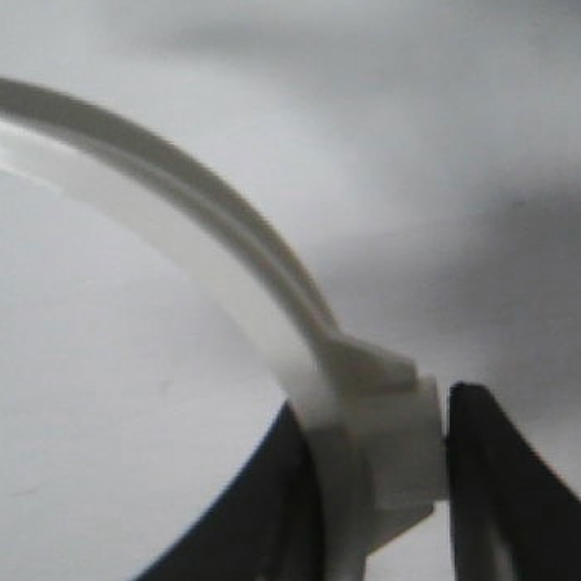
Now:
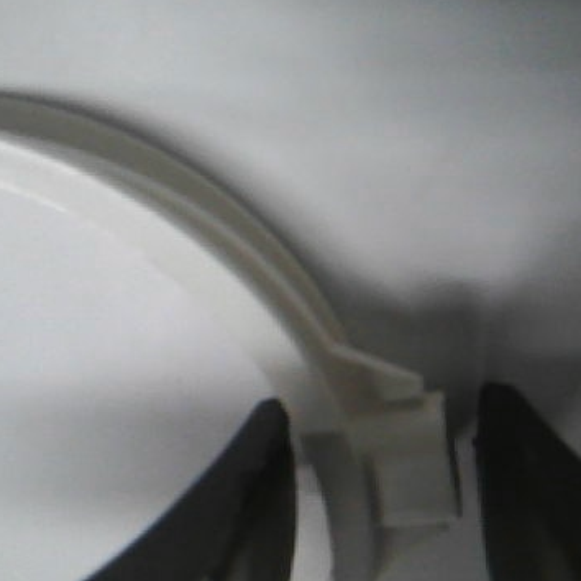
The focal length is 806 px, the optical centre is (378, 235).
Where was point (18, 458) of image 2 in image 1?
out of view
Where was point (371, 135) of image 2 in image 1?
out of view
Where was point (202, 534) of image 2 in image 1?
on the gripper
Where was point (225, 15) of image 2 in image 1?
out of view
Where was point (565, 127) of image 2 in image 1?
out of view
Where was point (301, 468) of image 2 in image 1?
on the gripper
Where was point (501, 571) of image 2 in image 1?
on the gripper
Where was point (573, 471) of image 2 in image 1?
on the gripper
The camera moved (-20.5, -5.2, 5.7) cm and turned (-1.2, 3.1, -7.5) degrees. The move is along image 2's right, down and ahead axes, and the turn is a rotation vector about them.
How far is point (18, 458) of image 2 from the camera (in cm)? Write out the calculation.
In image 1: out of view, so can't triangulate
Depth by eye ~ 13.5 cm
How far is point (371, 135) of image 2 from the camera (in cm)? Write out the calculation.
In image 1: out of view, so can't triangulate
Depth by eye ~ 11.6 cm
